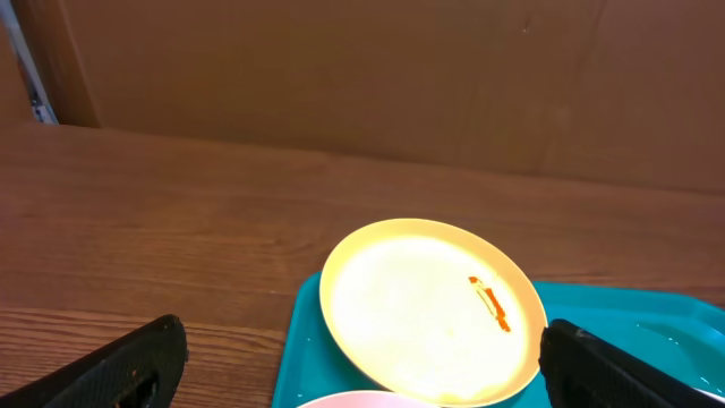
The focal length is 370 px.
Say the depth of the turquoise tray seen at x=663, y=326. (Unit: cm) 33.9 centimeters.
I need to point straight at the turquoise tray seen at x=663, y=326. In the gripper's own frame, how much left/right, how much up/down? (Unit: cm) 27.9 centimeters to the right and 17.9 centimeters down.
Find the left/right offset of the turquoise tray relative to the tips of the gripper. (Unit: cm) 27.9 centimeters to the right.
